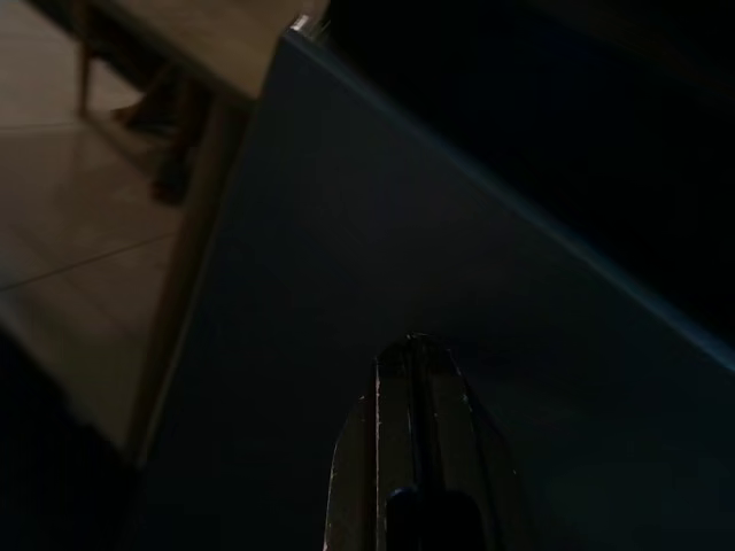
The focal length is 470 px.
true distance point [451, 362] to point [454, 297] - 0.024 meters
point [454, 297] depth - 0.111 meters
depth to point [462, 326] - 0.110 meters
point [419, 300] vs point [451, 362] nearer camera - Point [451, 362]
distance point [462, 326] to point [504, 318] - 0.010 meters
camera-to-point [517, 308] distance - 0.104 meters
